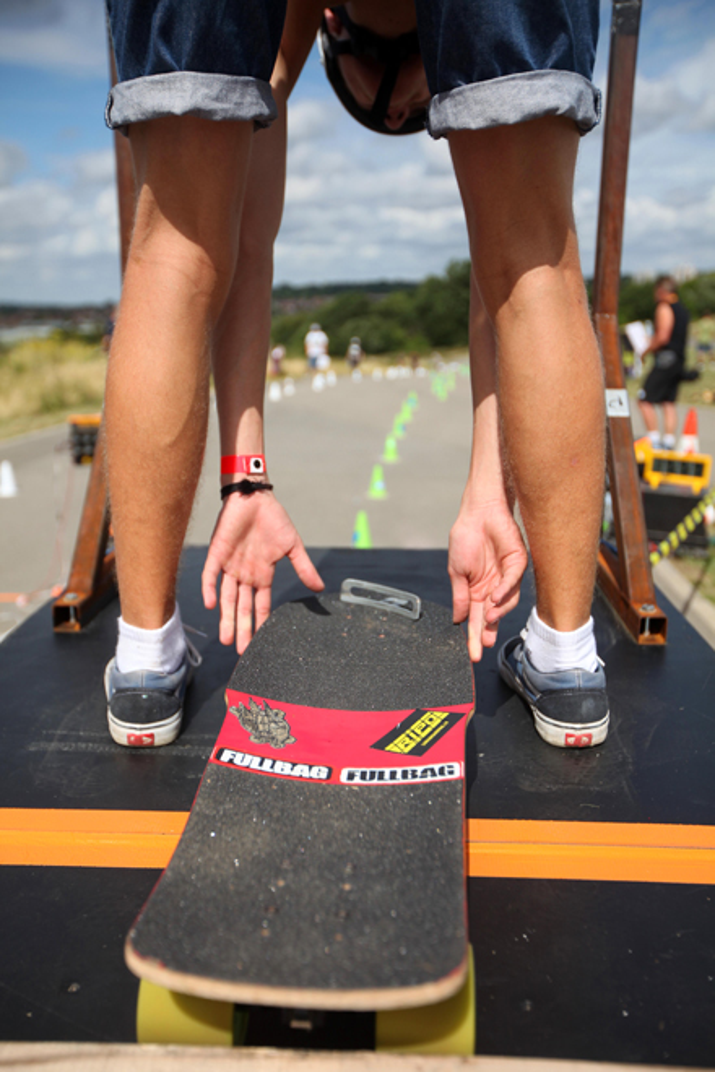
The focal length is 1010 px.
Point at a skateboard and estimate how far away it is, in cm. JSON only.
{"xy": [327, 817], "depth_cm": 99.1}
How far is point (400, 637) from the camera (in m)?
1.27
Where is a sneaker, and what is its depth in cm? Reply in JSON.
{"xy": [558, 699], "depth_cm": 125.7}
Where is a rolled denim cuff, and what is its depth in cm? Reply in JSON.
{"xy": [515, 103], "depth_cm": 104.9}
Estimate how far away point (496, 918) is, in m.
0.98
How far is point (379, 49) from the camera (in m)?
1.47
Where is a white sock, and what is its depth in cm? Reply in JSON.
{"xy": [559, 647], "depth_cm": 127.0}
